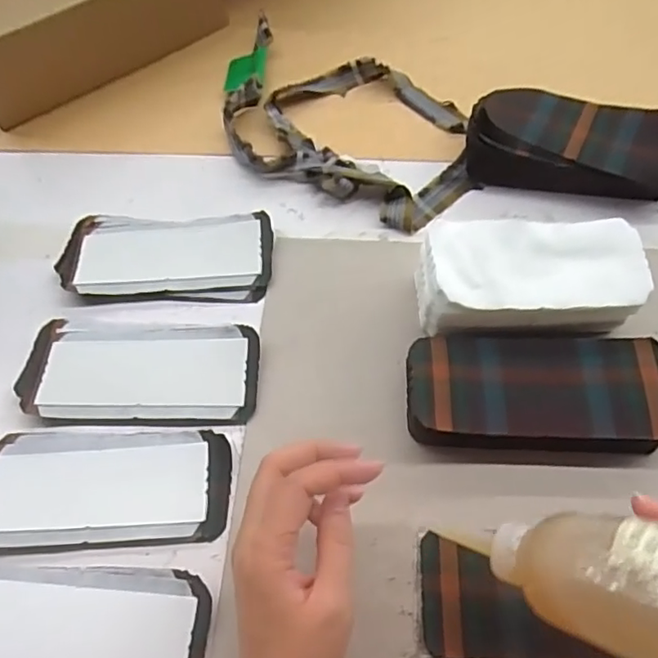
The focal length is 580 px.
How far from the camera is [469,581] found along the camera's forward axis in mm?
348

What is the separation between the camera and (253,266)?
47.0 cm

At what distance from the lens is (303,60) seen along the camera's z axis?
593 millimetres

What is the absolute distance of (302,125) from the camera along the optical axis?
552 millimetres

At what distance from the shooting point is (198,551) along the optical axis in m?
0.364

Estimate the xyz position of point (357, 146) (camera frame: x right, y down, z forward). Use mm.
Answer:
(26, -166, 533)

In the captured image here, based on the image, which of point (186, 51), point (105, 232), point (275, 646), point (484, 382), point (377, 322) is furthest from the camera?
point (186, 51)

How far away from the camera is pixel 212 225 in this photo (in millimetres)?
490

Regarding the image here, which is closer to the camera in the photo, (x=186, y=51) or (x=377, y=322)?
(x=377, y=322)

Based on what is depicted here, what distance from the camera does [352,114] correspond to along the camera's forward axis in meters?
0.558

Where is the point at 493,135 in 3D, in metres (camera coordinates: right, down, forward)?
(0.136, -0.160, 0.480)

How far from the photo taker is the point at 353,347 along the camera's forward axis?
0.440 metres

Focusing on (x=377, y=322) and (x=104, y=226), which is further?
(x=104, y=226)

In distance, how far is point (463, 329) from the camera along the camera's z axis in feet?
1.359

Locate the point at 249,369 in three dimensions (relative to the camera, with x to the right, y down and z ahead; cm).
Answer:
(-5.8, 2.9, 42.4)

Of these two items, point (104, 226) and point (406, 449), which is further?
point (104, 226)

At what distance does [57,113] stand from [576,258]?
0.519 meters

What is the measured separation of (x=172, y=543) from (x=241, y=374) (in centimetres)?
12.2

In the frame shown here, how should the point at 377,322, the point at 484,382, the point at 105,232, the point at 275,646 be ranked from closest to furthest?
1. the point at 275,646
2. the point at 484,382
3. the point at 377,322
4. the point at 105,232

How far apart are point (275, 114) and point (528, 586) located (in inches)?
17.93

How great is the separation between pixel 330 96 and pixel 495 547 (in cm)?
44.9

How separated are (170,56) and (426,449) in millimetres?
507

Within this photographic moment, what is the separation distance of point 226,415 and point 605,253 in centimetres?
28.8
